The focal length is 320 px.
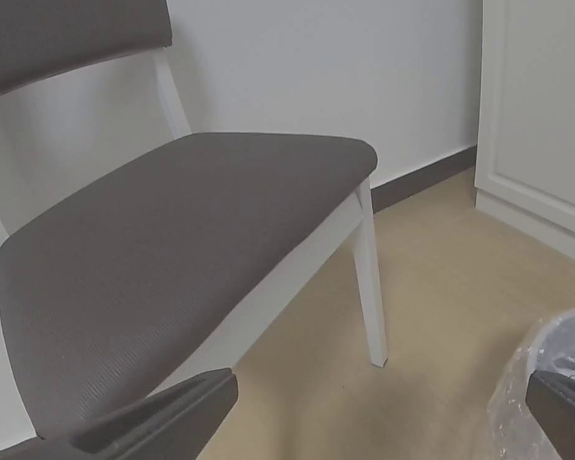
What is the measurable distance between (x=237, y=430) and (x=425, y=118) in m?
0.966

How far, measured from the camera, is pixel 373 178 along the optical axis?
93.7 centimetres

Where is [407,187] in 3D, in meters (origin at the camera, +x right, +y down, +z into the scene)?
(0.395, -0.144, 1.006)

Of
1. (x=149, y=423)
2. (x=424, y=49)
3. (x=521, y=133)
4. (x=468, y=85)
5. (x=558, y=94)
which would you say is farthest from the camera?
(x=468, y=85)

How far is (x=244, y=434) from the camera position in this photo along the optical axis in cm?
53.4

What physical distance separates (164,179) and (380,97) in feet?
2.191

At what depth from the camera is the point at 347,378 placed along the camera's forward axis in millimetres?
572

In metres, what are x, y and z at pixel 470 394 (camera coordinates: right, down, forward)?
(0.305, 0.298, 0.464)

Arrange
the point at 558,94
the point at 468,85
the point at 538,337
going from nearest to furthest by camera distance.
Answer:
the point at 538,337 < the point at 558,94 < the point at 468,85

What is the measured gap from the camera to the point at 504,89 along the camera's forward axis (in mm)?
620

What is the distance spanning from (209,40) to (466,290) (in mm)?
791

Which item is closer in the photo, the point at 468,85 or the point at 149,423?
the point at 149,423

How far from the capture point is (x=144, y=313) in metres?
0.194

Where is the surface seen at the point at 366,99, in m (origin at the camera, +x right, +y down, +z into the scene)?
(0.203, -0.357, 0.810)

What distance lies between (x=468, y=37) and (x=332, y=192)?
38.13 inches

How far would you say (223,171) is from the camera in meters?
0.357

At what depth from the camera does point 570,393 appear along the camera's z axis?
0.174 feet

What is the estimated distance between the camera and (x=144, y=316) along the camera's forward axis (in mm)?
193

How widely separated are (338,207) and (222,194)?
119mm

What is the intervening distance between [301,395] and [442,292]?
387 millimetres

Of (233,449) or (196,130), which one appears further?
(196,130)

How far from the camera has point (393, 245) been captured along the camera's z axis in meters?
0.857

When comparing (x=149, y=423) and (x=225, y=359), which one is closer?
(x=149, y=423)
